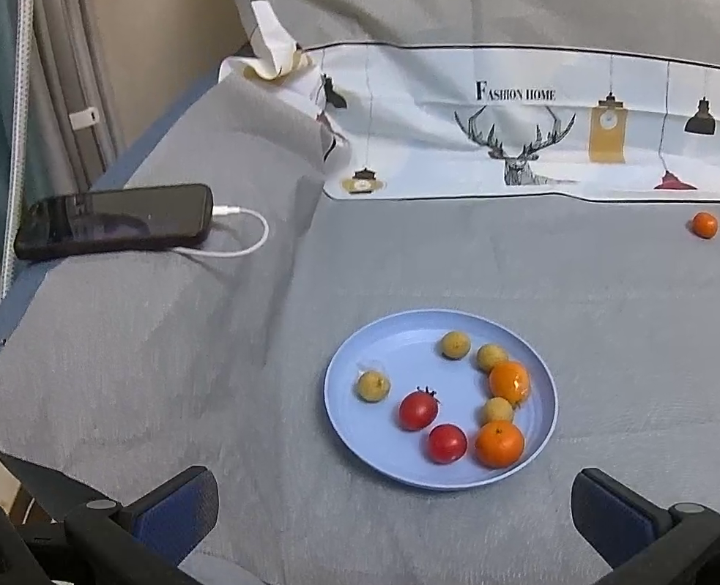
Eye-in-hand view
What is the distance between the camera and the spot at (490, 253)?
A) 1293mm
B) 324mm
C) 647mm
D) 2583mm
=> C) 647mm
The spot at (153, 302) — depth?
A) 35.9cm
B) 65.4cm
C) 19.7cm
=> A) 35.9cm
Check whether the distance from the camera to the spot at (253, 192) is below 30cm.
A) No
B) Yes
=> A) No
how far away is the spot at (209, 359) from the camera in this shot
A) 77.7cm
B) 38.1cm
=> B) 38.1cm
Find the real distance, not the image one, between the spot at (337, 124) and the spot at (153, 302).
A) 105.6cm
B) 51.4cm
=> B) 51.4cm
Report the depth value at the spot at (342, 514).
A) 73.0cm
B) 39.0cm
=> B) 39.0cm
